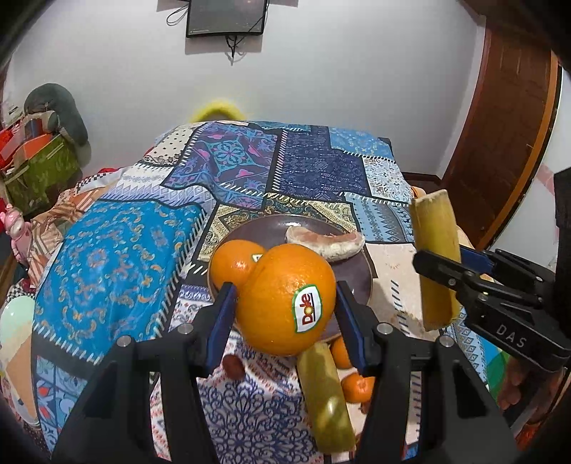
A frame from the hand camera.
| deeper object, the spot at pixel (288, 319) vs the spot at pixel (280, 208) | the spot at pixel (280, 208) |
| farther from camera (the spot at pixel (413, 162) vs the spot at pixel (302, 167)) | the spot at pixel (413, 162) |
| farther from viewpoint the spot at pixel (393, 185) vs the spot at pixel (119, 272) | the spot at pixel (393, 185) |
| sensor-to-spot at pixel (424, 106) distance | 1298mm |
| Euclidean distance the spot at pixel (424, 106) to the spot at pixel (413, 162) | 561mm |
